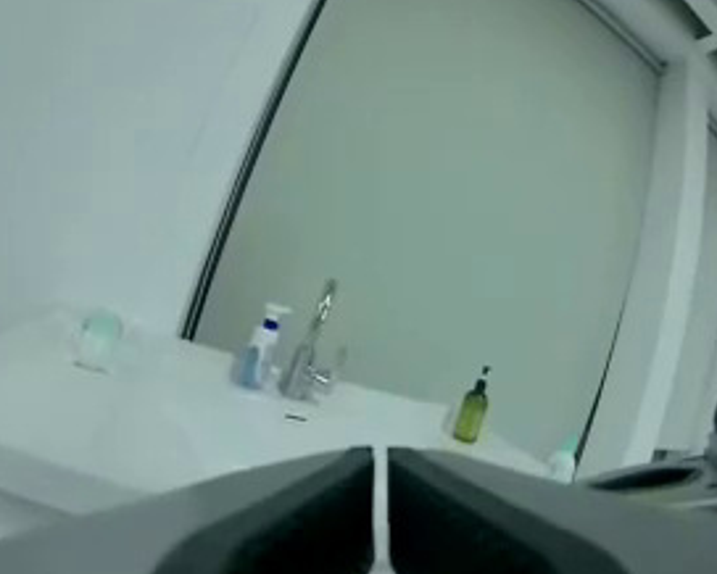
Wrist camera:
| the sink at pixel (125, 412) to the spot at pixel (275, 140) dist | 0.736 meters |
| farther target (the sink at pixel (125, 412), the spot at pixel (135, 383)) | the spot at pixel (135, 383) |
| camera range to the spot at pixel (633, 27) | 1.355 meters |
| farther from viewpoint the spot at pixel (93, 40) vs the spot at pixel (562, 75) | the spot at pixel (562, 75) |
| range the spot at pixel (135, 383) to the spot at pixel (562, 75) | 1.634 meters |
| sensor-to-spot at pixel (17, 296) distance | 0.664 meters |
